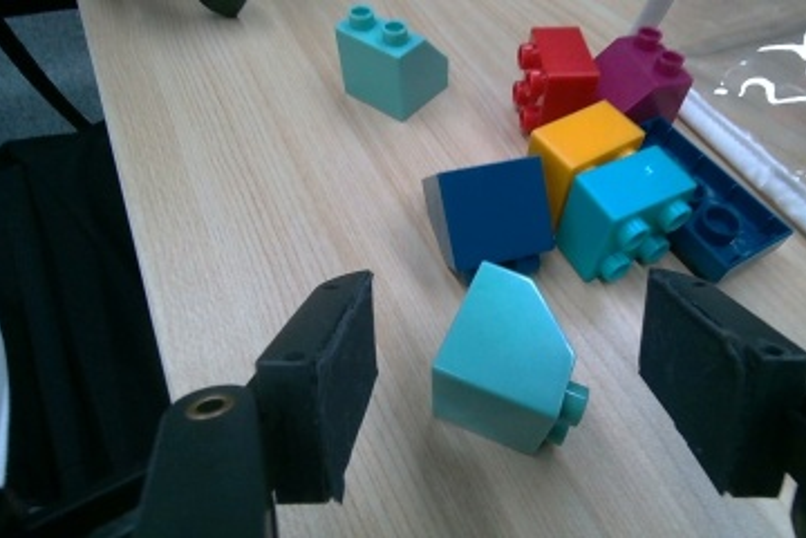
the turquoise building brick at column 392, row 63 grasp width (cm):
4.4
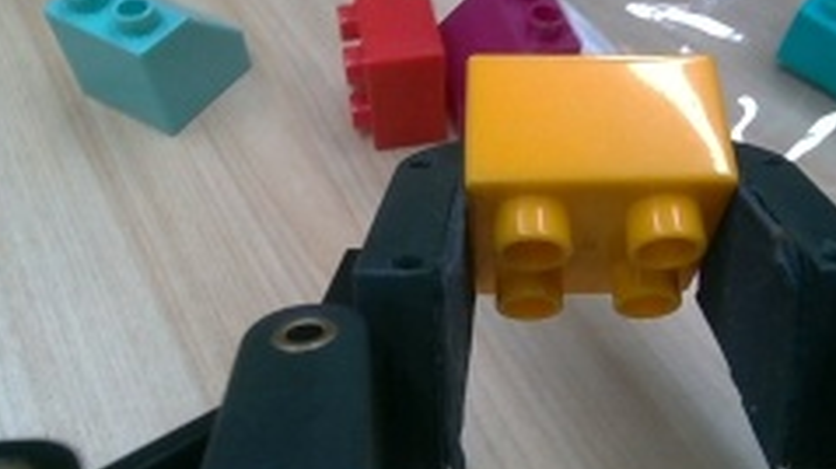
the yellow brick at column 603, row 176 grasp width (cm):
3.1
